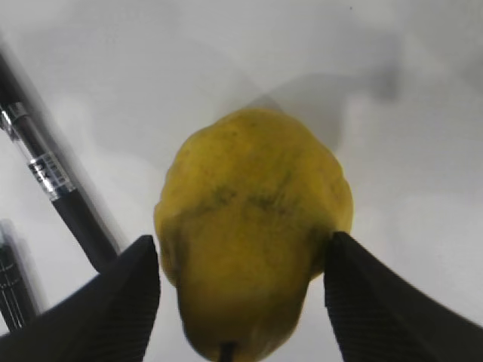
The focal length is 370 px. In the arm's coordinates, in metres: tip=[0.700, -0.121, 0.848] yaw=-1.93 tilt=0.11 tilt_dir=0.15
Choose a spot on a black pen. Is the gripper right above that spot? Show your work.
Black pen: at (17, 122)
Where the gripper would land: (239, 244)
Error right in the picture ~ -0.094 m
Error up in the picture ~ 0.030 m
Picture right, in the arm's axes = (cos(yaw), sin(yaw)) = (cos(-1.93), sin(-1.93)) = (-0.352, -0.936)
Picture up, in the arm's axes = (-sin(yaw), cos(yaw)) = (0.936, -0.352)
Move = error right * picture right + error up * picture up = -0.094 * (-0.352, -0.936) + 0.030 * (0.936, -0.352) = (0.061, 0.077) m
Goal = tip + move = (0.700, -0.121) + (0.061, 0.077) = (0.761, -0.044) m
Length of the move = sqrt(0.061**2 + 0.077**2) = 0.098 m
Lined up (within 0.02 m)? 0.098 >= 0.02, so no
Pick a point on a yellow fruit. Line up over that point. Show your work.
Yellow fruit: at (255, 195)
Where the gripper would land: (239, 244)
Error right in the picture ~ 0.005 m
Error up in the picture ~ 0.022 m
Picture right, in the arm's axes = (cos(yaw), sin(yaw)) = (cos(-1.93), sin(-1.93)) = (-0.352, -0.936)
Picture up, in the arm's axes = (-sin(yaw), cos(yaw)) = (0.936, -0.352)
Move = error right * picture right + error up * picture up = 0.005 * (-0.352, -0.936) + 0.022 * (0.936, -0.352) = (0.019, -0.012) m
Goal = tip + move = (0.700, -0.121) + (0.019, -0.012) = (0.719, -0.133) m
Length of the move = sqrt(0.019**2 + (-0.012)**2) = 0.022 m
Lined up to begin with (within 0.02 m)? 0.022 >= 0.02, so no
